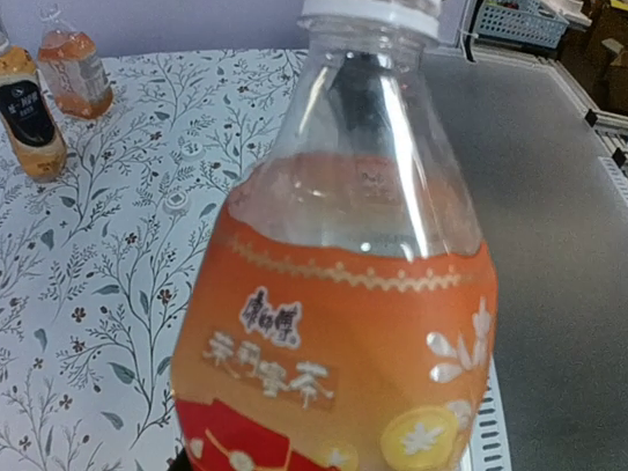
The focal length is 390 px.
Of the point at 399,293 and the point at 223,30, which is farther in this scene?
the point at 223,30

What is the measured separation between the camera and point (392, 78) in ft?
0.227

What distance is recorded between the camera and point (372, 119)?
67 mm

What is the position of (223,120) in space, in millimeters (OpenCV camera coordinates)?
(-128, -164, 539)

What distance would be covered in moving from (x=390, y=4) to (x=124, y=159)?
0.504 metres

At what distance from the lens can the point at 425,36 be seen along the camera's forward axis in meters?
0.070

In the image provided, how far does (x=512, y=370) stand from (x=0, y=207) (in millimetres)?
656

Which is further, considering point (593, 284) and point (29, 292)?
point (593, 284)

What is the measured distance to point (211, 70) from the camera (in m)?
0.628

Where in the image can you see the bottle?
(341, 340)

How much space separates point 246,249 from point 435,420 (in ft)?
0.126

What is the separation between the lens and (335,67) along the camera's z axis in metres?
0.070

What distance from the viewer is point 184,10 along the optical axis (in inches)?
25.98

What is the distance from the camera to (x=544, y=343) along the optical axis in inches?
14.08

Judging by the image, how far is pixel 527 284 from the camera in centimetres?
40.1

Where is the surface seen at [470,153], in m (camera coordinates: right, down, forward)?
(0.224, -0.116, 0.526)

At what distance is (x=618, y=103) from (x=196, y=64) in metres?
1.567

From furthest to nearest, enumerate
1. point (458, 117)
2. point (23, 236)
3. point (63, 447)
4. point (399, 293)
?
point (458, 117)
point (23, 236)
point (63, 447)
point (399, 293)
